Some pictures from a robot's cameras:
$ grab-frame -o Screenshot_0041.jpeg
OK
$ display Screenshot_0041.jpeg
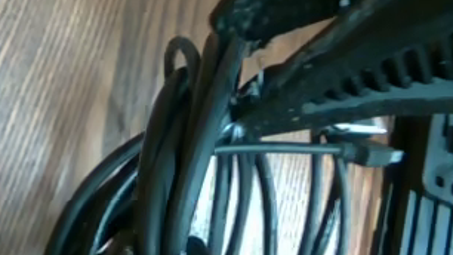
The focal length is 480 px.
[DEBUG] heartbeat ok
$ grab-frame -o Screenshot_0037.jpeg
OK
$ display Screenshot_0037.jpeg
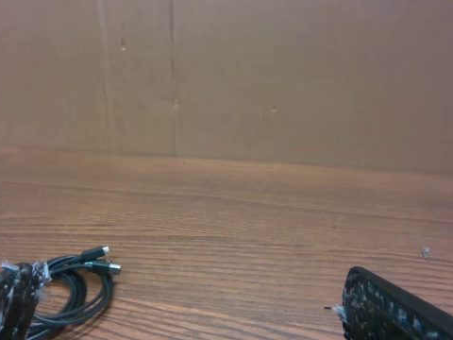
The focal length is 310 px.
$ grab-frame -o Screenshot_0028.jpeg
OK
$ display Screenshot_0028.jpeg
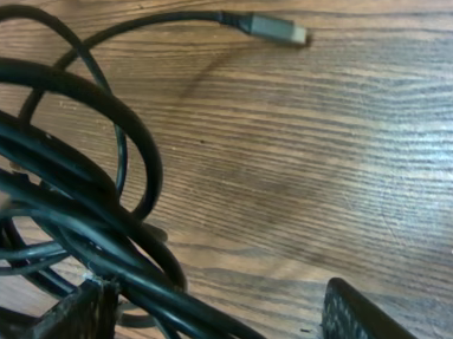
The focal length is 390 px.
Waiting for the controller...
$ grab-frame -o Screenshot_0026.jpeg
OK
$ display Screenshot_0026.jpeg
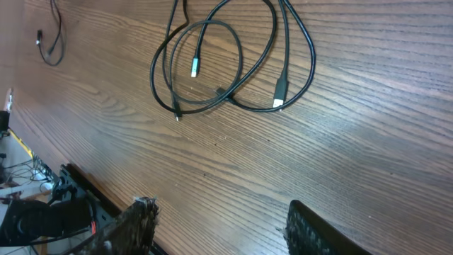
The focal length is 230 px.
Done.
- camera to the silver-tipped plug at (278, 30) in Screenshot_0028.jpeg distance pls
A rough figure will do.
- approximately 20 centimetres
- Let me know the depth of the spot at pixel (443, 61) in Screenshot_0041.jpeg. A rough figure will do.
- approximately 12 centimetres
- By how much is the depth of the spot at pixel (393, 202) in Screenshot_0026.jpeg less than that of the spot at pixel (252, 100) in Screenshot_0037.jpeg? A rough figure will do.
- 36 centimetres
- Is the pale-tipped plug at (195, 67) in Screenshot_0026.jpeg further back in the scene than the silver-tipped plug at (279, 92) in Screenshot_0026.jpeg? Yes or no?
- yes
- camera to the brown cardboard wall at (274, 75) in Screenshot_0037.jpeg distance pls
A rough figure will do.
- approximately 57 centimetres
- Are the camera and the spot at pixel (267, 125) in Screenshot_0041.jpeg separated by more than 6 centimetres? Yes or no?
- yes
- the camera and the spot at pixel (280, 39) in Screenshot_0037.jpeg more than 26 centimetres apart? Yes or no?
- yes
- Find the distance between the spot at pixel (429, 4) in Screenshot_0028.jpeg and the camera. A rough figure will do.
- approximately 16 centimetres
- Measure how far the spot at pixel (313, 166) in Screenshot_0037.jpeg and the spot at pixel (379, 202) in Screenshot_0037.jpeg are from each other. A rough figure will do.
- approximately 15 centimetres
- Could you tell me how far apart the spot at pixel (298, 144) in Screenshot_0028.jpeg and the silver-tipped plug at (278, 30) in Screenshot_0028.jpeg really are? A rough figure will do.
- approximately 6 centimetres
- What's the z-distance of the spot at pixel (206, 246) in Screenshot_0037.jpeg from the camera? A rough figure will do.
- approximately 39 centimetres
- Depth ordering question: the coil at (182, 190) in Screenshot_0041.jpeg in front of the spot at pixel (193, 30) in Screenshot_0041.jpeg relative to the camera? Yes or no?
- yes
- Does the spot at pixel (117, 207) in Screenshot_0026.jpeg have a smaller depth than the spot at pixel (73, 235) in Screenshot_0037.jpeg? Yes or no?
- no
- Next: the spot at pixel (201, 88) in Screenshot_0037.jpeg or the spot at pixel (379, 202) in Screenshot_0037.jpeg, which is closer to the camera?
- the spot at pixel (379, 202) in Screenshot_0037.jpeg
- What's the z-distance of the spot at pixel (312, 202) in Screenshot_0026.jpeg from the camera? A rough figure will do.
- approximately 27 centimetres
